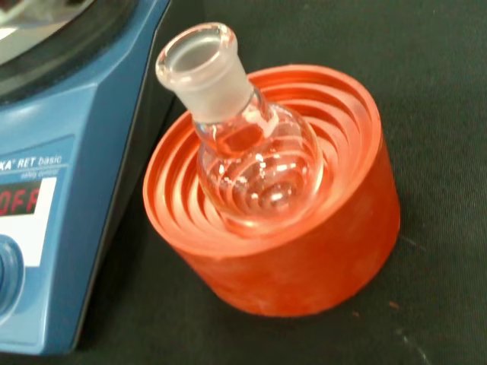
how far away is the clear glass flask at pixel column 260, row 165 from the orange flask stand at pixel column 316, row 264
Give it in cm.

4.1

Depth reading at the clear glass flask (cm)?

16.9

